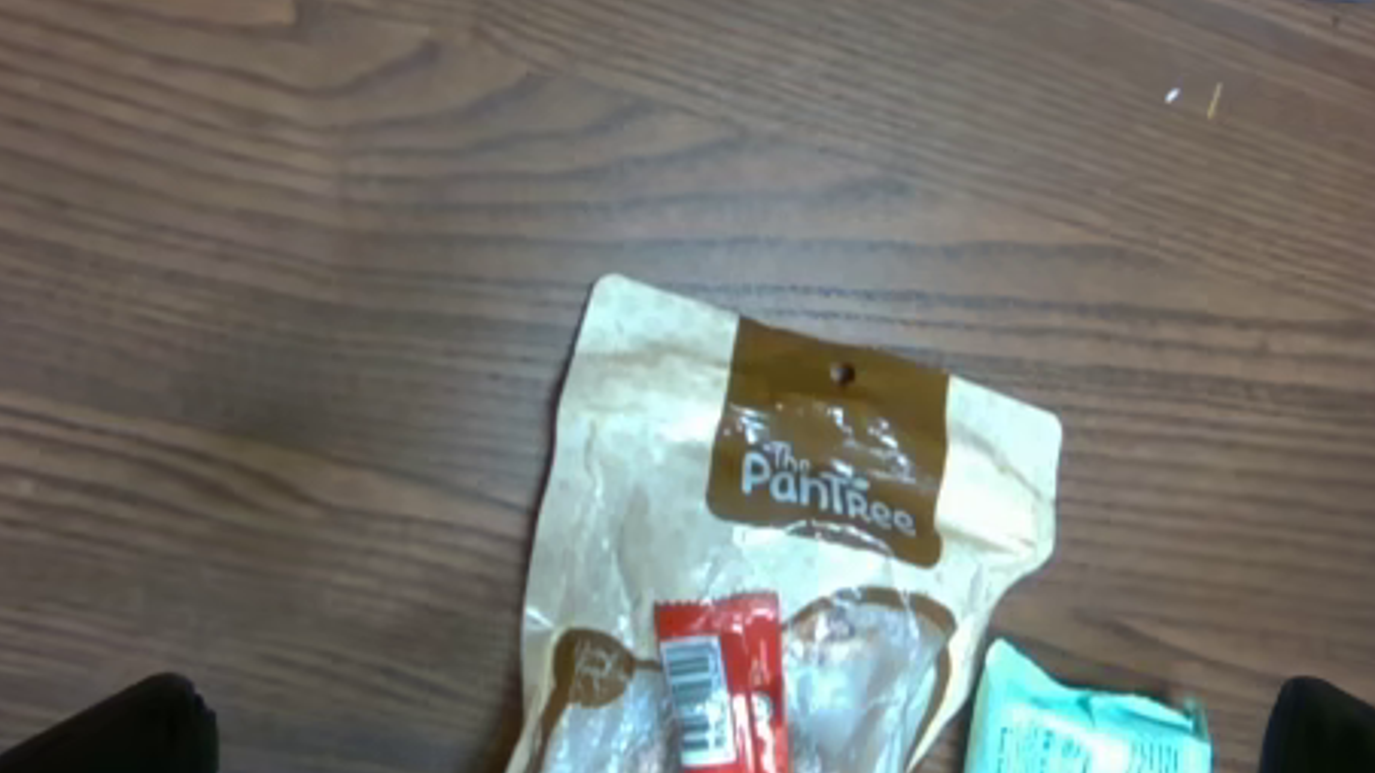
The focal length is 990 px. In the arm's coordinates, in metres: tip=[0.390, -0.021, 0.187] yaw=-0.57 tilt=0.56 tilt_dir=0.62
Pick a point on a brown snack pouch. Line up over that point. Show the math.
Brown snack pouch: at (786, 467)
Going straight down, the gripper lands at: (571, 547)
Offset right in the image ≈ 0.057 m
Offset up in the image ≈ 0.022 m
Image right, in the arm's axes = (cos(yaw), sin(yaw)) = (cos(-0.57), sin(-0.57)) = (0.842, -0.540)
Image up, in the arm's axes = (-sin(yaw), cos(yaw)) = (0.540, 0.842)
Move = offset right × image right + offset up × image up = 0.057 × (0.842, -0.540) + 0.022 × (0.540, 0.842) = (0.060, -0.012) m
Target = tip + move = (0.390, -0.021) + (0.060, -0.012) = (0.450, -0.033) m
Length of the move = √(0.060² + (-0.012)²) = 0.061 m
Already lined up (within 0.02 m)? 0.061 ≥ 0.02, so no
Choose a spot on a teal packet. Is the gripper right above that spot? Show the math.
Teal packet: at (1090, 762)
Going straight down, the gripper lands at: (571, 547)
Offset right in the image ≈ 0.150 m
Offset up in the image ≈ -0.063 m
Image right, in the arm's axes = (cos(yaw), sin(yaw)) = (cos(-0.57), sin(-0.57)) = (0.842, -0.540)
Image up, in the arm's axes = (-sin(yaw), cos(yaw)) = (0.540, 0.842)
Move = offset right × image right + offset up × image up = 0.150 × (0.842, -0.540) + (-0.063) × (0.540, 0.842) = (0.092, -0.134) m
Target = tip + move = (0.390, -0.021) + (0.092, -0.134) = (0.482, -0.155) m
Length of the move = √(0.092² + (-0.134)²) = 0.163 m
Lined up (within 0.02 m)? 0.163 ≥ 0.02, so no
